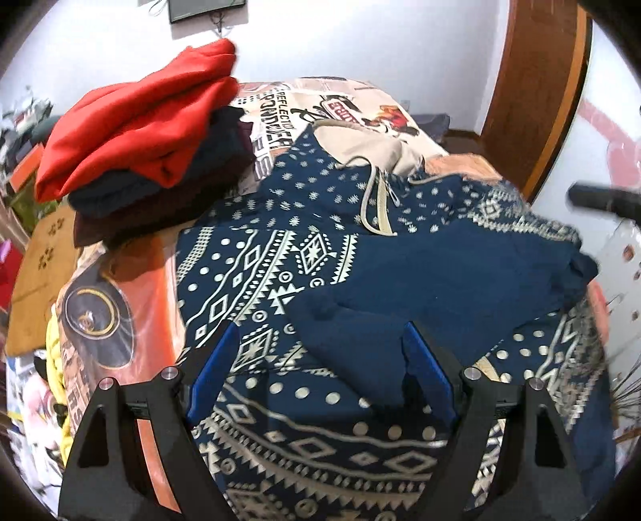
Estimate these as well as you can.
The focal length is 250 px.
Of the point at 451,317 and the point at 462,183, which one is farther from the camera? The point at 462,183, by depth.
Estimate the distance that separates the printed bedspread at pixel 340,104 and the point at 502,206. roughly 0.513 m
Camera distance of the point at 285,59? It's roughly 1.026 m from the lens.
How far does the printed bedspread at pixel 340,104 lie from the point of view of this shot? Roughly 0.571 m from the viewpoint.
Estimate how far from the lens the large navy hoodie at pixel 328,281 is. About 0.214 m from the camera.
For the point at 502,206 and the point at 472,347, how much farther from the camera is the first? My estimate is 0.099 m.
